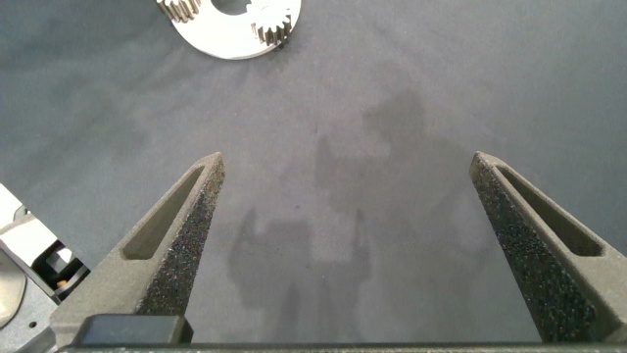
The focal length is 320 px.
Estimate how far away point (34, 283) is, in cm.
33.9
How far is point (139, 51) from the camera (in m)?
0.320
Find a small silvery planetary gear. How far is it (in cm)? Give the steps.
Position in the image: (217, 30)
Edges: (176, 29), (292, 29)
Apparent size = 292 - 176 = 116 px
Physical size: about 11.7 cm
Distance = focal length * physical size / apparent size = 320 * 11.7 / 116 = 32.3 cm
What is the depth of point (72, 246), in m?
0.292
